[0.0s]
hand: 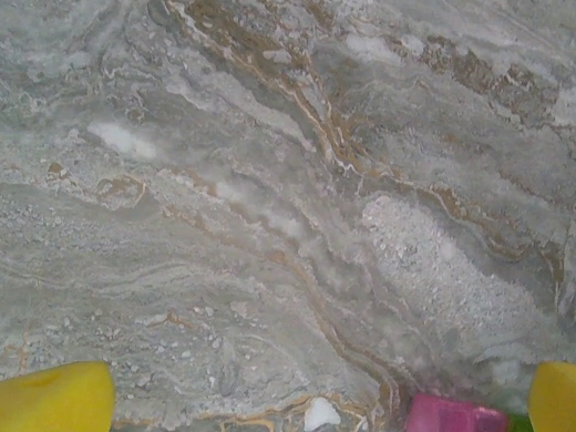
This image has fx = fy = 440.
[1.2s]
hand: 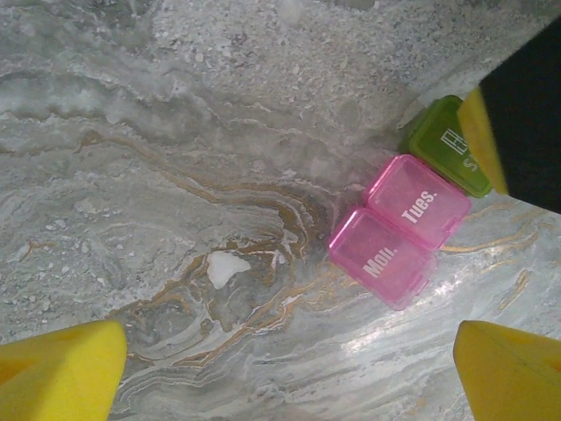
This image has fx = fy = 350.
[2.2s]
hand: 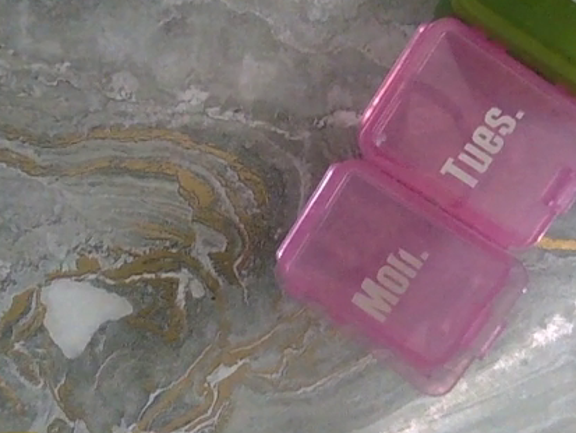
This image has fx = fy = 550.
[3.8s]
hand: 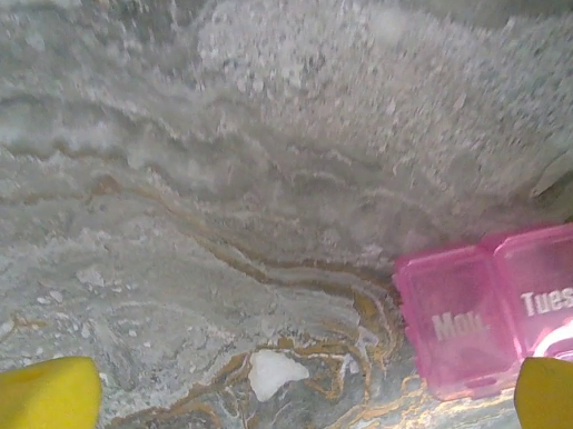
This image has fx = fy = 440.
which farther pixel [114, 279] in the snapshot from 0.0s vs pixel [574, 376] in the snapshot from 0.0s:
pixel [114, 279] in the snapshot from 0.0s
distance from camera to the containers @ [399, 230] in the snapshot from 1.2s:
14.5 centimetres
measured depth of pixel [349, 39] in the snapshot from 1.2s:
16.0 centimetres
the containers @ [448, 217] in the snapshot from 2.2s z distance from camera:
10.1 centimetres
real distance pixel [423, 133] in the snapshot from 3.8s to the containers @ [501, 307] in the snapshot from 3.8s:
6.1 centimetres
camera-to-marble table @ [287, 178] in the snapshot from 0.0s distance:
24.7 centimetres
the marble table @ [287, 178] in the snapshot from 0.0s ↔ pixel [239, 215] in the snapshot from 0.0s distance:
3.4 centimetres
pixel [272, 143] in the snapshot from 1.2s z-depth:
16.7 centimetres
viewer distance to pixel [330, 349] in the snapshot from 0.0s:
24.5 centimetres
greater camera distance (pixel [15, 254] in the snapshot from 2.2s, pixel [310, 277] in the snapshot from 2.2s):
pixel [15, 254] in the snapshot from 2.2s
